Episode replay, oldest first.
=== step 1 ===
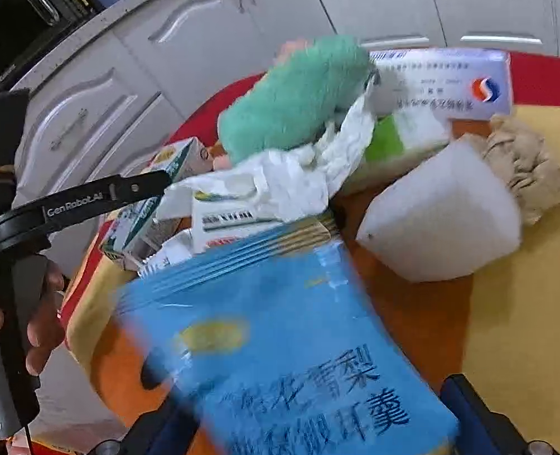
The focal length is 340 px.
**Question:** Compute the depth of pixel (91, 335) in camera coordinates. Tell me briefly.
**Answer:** 25.0 cm, roughly.

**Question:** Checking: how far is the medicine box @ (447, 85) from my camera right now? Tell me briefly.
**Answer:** Approximately 18.8 cm.

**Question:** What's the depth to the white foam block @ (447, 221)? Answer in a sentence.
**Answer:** I'd estimate 11.3 cm.

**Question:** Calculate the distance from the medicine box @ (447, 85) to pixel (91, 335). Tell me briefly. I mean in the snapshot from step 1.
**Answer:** About 32.4 cm apart.

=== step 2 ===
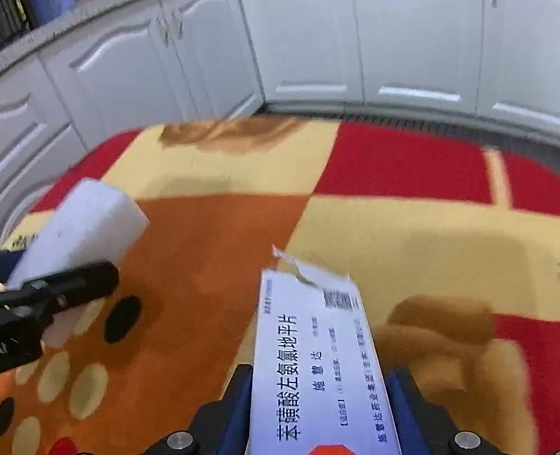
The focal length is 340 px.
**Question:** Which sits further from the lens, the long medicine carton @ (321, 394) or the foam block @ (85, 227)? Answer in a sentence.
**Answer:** The foam block sits farther back.

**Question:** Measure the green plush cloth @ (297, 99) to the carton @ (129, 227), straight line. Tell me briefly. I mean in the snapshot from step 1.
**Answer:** Looks like 15.9 cm.

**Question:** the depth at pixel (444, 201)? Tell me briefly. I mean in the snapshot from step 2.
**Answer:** 21.2 cm or so.

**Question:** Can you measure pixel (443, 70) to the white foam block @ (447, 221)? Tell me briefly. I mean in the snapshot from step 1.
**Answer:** Around 12.8 cm.

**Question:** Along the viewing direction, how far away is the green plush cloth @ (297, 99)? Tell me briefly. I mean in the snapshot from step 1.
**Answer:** Roughly 17.6 cm from the viewpoint.

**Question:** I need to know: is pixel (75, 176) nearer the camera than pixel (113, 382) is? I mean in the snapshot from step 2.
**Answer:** Nope

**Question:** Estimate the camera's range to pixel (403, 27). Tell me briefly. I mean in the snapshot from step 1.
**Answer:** Around 117.5 cm.

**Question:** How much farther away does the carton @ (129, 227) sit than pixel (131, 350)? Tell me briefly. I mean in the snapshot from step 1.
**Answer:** 4.0 cm.

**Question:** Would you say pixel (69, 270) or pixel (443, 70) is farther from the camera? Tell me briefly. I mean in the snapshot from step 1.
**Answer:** Pixel (69, 270), I'd say.

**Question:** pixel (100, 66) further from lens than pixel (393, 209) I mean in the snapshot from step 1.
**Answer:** Yep

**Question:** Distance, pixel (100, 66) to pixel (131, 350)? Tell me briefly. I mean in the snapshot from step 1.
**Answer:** approx 66.7 cm

